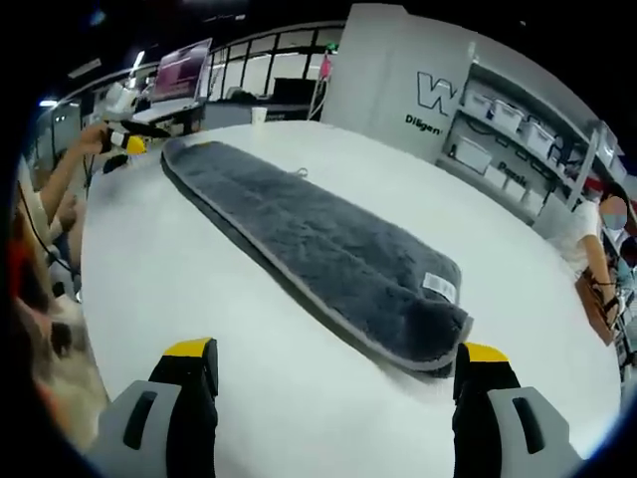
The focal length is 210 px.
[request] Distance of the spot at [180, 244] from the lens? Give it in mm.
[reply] around 213 mm
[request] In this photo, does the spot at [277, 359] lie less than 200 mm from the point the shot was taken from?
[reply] yes
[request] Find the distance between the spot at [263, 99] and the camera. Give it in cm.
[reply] around 229.8 cm
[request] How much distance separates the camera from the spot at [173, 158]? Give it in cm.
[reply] around 34.7 cm
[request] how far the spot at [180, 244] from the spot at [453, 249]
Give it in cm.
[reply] around 41.9 cm
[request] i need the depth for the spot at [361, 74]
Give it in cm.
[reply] around 198.8 cm
